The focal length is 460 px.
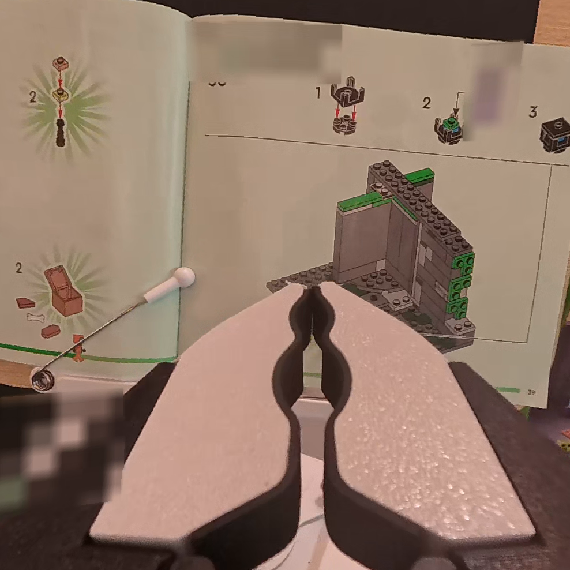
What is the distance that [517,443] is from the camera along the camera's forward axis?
0.243ft

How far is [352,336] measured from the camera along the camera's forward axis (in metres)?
0.103

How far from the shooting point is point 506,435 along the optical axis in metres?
0.075

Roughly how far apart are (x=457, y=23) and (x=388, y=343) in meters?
0.194

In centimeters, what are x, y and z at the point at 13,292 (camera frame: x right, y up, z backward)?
(-13.8, -0.5, -24.8)

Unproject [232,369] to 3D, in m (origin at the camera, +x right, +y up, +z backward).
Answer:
(-0.010, -0.018, -0.094)

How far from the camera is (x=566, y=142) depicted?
0.223 meters

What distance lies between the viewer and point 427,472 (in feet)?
0.228

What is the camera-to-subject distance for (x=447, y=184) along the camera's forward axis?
0.229 meters

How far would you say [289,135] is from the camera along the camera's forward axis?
23.3 cm

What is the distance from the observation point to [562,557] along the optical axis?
0.186ft

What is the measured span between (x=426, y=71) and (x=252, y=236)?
0.376 ft

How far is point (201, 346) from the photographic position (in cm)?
10.1

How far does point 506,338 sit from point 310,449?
24.5cm

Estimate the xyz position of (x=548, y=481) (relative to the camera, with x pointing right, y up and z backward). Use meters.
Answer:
(0.041, -0.030, -0.067)
